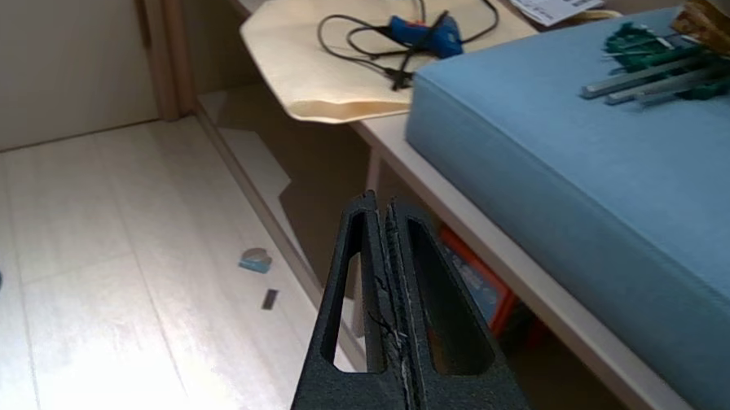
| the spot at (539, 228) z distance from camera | 43.9 centimetres |
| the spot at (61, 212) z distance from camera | 105.8 centimetres |
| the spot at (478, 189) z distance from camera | 49.3 centimetres |
